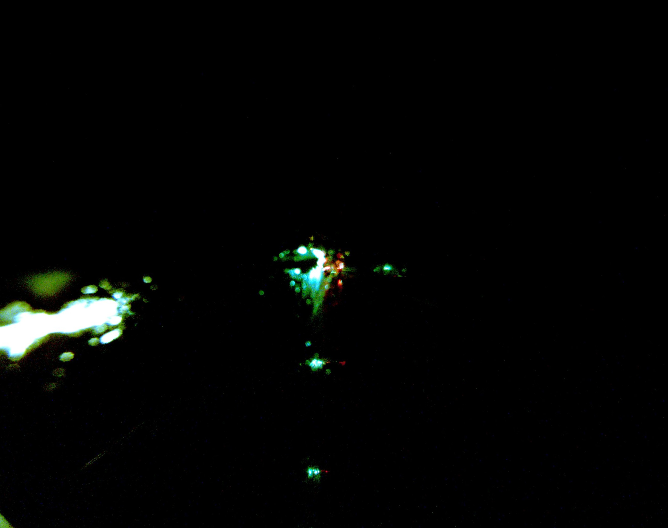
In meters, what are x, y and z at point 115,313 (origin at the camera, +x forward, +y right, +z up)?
(3.32, -2.97, -0.67)

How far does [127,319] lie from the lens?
3235mm

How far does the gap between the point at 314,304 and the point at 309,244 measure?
145 feet

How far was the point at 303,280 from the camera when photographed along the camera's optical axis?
52676 millimetres

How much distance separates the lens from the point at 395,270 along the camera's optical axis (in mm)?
25816

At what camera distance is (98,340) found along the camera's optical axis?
298cm

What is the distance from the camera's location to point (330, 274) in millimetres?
24448

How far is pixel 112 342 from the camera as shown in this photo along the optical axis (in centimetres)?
302

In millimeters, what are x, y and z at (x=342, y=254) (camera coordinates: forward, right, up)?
(53349, 832, 1606)

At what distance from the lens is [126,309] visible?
338cm

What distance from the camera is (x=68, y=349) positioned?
2.97m

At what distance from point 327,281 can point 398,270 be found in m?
7.53

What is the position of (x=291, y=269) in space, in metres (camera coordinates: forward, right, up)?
(52.54, -9.90, -1.53)

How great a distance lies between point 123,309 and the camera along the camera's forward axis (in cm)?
338
